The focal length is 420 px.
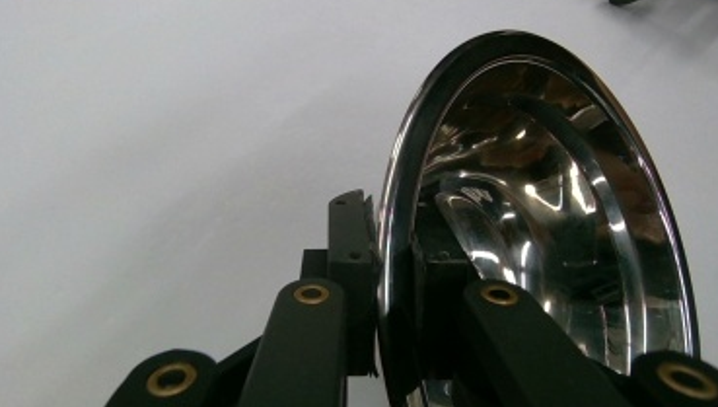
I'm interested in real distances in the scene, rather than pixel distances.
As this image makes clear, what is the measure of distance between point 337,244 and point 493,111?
99 millimetres

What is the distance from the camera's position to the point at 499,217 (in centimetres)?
17.5

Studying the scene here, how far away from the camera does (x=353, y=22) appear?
0.263 m

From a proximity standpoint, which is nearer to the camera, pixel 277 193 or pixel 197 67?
pixel 277 193

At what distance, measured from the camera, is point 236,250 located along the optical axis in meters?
0.198

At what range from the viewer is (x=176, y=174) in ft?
0.684

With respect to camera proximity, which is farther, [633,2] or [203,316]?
[633,2]

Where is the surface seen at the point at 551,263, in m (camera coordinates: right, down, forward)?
(0.078, 0.025, 0.174)

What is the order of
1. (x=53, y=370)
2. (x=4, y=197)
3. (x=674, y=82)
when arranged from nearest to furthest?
(x=53, y=370)
(x=4, y=197)
(x=674, y=82)

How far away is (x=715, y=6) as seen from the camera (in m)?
0.311

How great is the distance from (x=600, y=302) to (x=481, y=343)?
5.15 inches

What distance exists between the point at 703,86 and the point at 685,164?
0.066 metres

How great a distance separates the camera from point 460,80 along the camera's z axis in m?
0.107

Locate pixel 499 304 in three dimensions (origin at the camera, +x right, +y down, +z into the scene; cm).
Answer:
(2.3, 1.7, 7.1)

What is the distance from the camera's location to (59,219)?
0.630 feet

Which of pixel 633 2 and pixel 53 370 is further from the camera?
pixel 633 2

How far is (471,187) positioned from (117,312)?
0.160 metres

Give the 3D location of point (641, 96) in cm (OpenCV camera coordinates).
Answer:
(17.6, -6.7, 26.9)

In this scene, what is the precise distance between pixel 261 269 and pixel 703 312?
0.220m

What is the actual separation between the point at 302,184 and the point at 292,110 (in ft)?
0.149

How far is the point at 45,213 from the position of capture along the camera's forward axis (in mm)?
192

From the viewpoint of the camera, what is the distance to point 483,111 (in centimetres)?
15.5

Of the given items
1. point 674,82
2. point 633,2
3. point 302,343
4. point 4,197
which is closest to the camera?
point 302,343
